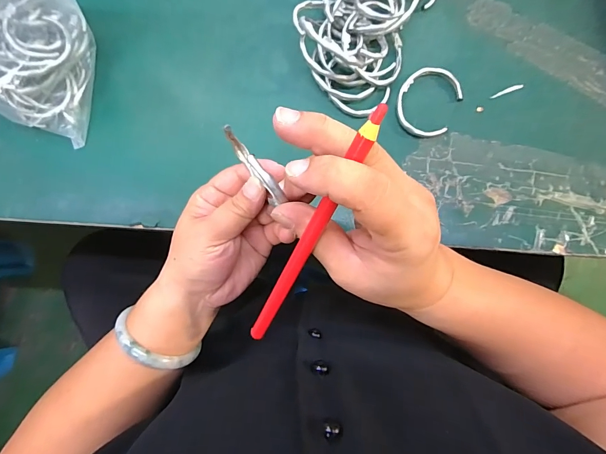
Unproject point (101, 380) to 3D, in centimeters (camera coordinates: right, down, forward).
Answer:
(-15.1, 11.5, 25.4)

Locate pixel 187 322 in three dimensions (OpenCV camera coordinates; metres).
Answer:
(-0.086, 0.071, 0.255)

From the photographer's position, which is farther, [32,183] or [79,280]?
[79,280]

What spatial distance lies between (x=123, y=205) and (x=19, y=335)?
107.7cm

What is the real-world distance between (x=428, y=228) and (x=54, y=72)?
371mm

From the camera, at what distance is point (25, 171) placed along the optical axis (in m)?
0.337

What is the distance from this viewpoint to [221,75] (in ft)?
1.134

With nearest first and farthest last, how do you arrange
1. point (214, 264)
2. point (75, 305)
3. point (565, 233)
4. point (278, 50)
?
point (214, 264) < point (565, 233) < point (278, 50) < point (75, 305)

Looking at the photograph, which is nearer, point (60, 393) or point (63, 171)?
point (60, 393)

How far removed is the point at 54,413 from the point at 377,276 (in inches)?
10.14

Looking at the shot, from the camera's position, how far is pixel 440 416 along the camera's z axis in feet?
0.629

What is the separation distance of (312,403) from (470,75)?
314 mm

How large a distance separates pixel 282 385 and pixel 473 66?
324 mm

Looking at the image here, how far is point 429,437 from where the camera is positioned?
181mm

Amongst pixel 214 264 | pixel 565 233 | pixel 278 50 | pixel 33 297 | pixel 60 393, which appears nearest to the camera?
pixel 214 264

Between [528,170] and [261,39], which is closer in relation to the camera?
[528,170]

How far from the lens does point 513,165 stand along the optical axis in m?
0.314

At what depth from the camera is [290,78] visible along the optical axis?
338mm

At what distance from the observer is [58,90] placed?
328mm

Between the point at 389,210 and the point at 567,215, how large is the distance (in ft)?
0.831

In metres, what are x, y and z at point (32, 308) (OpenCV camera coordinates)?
(-0.869, 0.262, 1.082)

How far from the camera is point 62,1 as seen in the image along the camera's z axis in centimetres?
30.9

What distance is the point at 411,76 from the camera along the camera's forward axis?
0.327 meters
